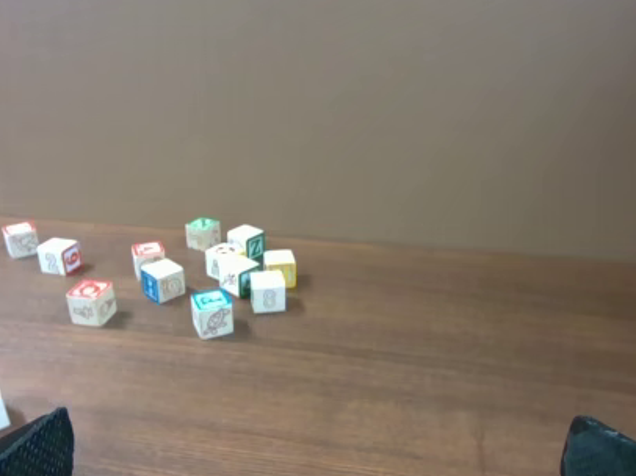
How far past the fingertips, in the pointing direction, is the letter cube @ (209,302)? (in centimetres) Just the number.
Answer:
30.3
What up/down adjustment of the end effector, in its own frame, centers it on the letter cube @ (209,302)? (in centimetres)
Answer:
down by 14.6
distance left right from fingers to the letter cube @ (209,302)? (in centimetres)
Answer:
left by 9.4
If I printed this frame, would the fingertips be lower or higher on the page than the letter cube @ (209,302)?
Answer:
lower
